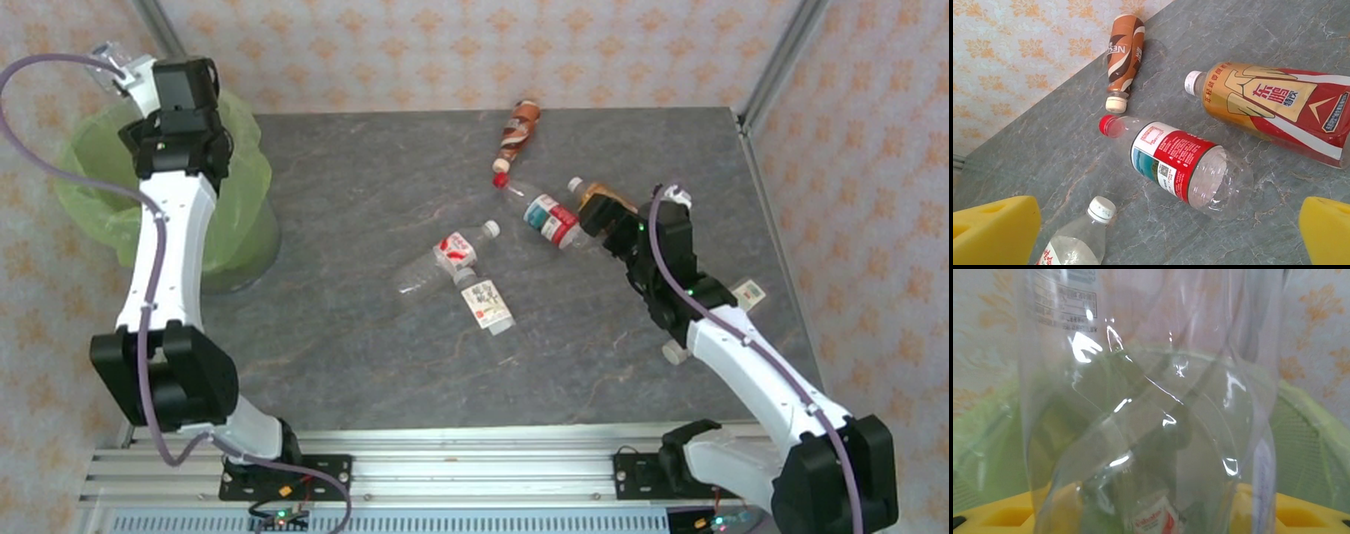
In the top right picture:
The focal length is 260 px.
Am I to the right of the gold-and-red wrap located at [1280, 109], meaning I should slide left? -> no
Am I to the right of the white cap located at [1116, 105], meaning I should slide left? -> yes
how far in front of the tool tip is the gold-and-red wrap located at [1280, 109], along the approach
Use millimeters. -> Projected onto the approach axis, the distance from the fingertips to the gold-and-red wrap located at [1280, 109] comes to 128 millimeters.
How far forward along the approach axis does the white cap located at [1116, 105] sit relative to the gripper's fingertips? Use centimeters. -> Projected onto the approach axis, the distance from the fingertips to the white cap located at [1116, 105] comes to 30.3 centimeters.
